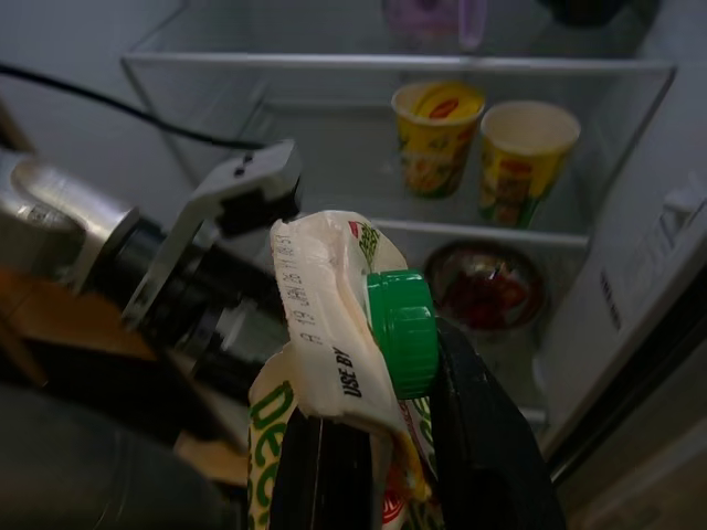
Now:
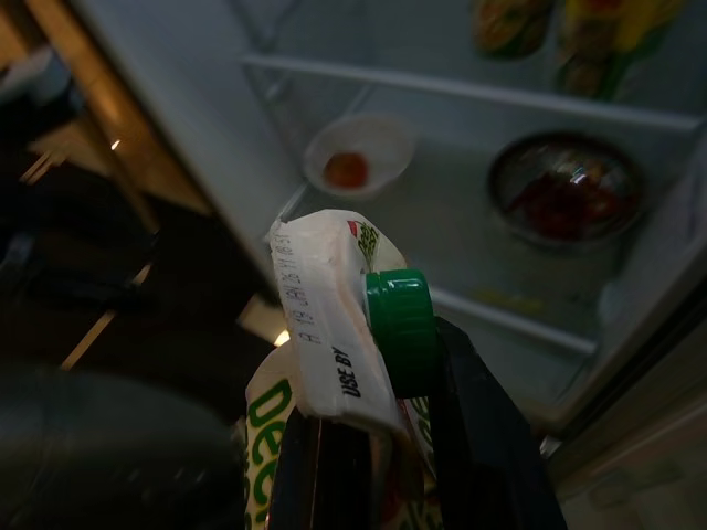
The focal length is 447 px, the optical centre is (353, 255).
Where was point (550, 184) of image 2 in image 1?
[468, 282]
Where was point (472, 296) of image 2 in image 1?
hidden
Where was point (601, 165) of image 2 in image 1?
[508, 266]
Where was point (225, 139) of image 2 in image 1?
hidden
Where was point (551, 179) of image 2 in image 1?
[468, 277]
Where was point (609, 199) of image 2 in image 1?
[517, 291]
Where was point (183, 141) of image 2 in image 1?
hidden
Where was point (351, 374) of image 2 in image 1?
on the gripper
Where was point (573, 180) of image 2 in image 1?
[486, 279]
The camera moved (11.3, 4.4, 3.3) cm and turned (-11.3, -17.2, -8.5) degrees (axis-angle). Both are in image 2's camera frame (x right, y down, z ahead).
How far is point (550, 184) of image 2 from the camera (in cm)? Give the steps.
Match in image 1: (468, 282)
Lens distortion: small
Corrected for the turn = (468, 282) rotated by (11.3, 17.2, 8.5) degrees = (630, 221)
Shift in x = 630 - 550 = 80 px
Pixels from centre = 630 - 353 = 277 px
Depth = (focal length * move right - pixels from centre * move ahead) / shift = (447 * 11.3 - 277 * 3.3) / 80 = (5051.1 - 914.1) / 80 = 4137 / 80 = 51.7 cm
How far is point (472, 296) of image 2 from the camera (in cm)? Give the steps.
Match in image 1: hidden, so can't triangulate
Depth ~ 53.3 cm
